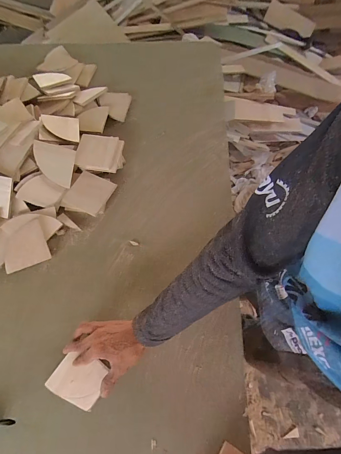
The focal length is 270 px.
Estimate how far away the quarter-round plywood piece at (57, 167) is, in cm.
67.8
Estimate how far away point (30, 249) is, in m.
0.634
